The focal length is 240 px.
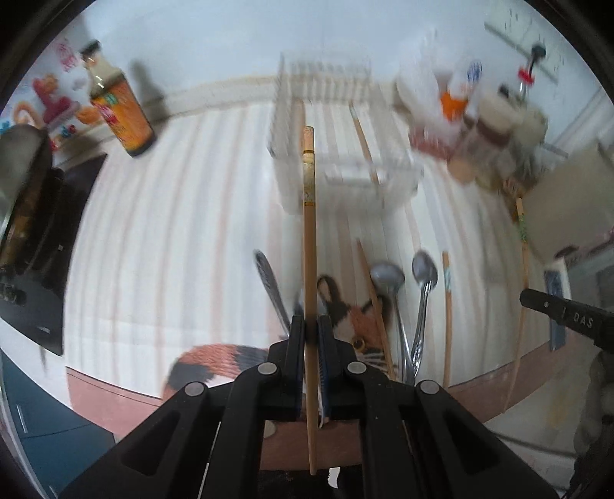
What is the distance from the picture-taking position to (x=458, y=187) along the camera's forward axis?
323 mm

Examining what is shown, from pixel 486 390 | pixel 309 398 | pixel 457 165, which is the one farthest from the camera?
pixel 457 165

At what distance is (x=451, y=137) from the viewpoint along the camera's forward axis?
29.2 cm

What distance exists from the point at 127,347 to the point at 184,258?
149mm

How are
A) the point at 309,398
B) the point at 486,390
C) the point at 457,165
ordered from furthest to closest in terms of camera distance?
the point at 457,165
the point at 486,390
the point at 309,398

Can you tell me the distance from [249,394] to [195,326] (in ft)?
0.71

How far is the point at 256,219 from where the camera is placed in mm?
285

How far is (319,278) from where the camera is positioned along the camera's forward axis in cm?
26.8

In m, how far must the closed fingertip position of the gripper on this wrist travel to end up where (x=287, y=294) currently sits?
0.13

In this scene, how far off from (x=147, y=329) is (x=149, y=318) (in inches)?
0.56

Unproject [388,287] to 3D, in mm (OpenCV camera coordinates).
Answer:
(95, 33, 267)

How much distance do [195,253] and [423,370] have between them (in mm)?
315

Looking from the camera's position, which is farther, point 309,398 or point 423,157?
point 423,157

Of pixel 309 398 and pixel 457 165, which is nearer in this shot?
pixel 309 398

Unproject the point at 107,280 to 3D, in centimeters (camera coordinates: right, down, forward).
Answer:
(-29.4, 2.9, 24.9)

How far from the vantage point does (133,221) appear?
0.912ft

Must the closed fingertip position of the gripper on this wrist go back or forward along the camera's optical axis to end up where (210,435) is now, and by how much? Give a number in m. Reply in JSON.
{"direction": "back", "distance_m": 0.078}

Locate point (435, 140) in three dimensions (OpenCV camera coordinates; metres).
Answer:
(0.207, -0.195, 0.308)

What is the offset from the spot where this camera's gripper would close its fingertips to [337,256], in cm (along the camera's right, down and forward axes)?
(3.5, -3.9, 14.6)

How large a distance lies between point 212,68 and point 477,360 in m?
0.62

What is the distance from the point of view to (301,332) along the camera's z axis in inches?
4.16

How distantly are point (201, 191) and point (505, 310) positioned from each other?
0.49 m

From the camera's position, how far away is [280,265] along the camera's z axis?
10.61 inches

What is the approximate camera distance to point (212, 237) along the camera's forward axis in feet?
0.91

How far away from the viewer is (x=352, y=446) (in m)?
0.21

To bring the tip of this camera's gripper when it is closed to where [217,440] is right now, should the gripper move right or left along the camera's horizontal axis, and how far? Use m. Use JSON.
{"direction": "left", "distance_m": 0.022}

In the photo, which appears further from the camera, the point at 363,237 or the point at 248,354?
the point at 363,237
